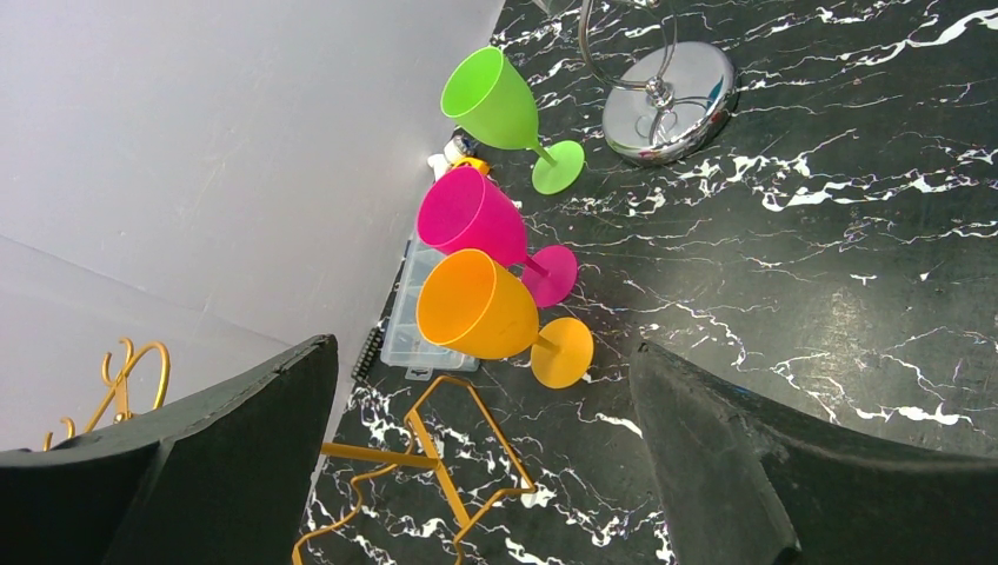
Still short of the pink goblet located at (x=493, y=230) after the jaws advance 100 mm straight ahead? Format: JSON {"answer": true}
